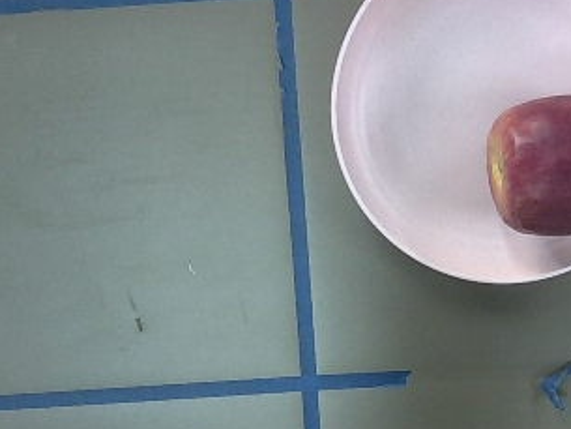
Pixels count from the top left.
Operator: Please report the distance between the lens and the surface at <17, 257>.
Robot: 21.3 in
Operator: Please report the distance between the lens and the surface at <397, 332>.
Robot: 20.8 in
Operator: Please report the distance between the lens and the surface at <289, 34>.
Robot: 20.1 in
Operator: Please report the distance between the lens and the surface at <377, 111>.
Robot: 19.9 in
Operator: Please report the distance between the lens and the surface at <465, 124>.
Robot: 19.8 in
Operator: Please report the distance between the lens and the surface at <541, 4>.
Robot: 19.3 in
